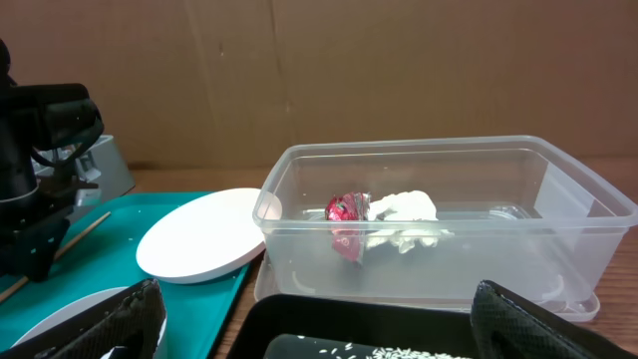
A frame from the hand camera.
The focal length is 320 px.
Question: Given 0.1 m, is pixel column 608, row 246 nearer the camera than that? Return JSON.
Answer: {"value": false}

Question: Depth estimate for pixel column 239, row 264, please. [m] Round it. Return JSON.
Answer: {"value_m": 0.36}

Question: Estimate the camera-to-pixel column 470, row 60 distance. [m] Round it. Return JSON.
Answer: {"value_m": 0.52}

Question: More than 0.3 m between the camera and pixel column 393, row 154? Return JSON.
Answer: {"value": true}

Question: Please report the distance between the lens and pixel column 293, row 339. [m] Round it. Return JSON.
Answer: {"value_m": 0.29}

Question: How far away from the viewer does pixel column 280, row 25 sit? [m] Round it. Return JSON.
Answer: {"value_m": 0.54}

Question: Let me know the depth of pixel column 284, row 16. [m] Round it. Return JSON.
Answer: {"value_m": 0.53}

